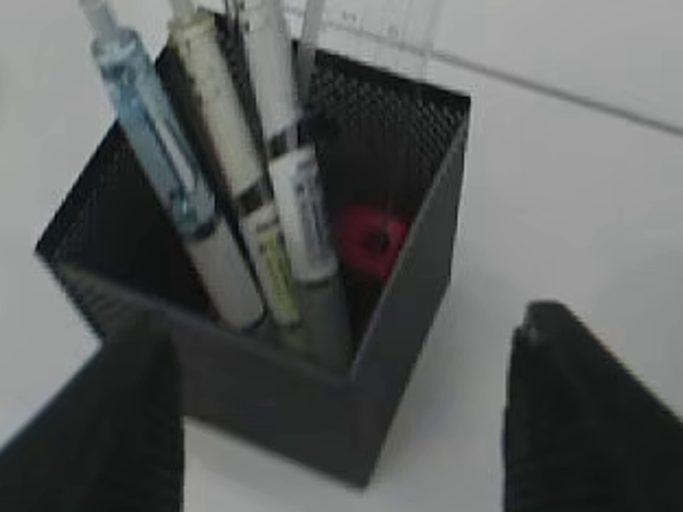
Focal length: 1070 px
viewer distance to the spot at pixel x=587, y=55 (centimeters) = 36.7
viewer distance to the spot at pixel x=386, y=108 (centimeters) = 24.9
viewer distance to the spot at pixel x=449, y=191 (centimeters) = 25.1
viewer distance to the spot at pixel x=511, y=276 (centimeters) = 33.4
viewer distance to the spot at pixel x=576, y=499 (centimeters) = 9.5
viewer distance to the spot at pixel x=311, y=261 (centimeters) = 25.3
